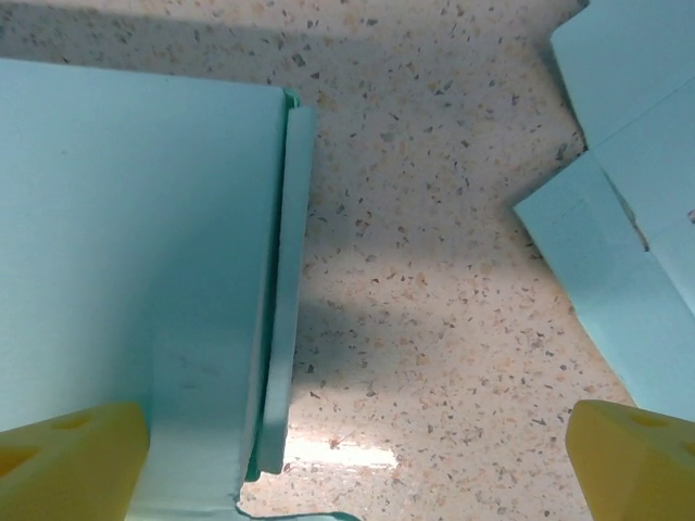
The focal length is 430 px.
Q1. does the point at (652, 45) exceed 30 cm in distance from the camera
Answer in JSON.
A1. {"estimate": false}

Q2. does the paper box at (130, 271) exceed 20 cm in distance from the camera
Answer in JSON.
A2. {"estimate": false}

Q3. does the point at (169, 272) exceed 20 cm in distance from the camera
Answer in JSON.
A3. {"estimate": false}

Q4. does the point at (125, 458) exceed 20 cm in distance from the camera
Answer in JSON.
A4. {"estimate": false}

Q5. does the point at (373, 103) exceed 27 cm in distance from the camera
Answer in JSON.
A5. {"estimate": false}

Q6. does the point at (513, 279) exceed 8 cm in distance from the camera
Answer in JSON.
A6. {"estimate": true}

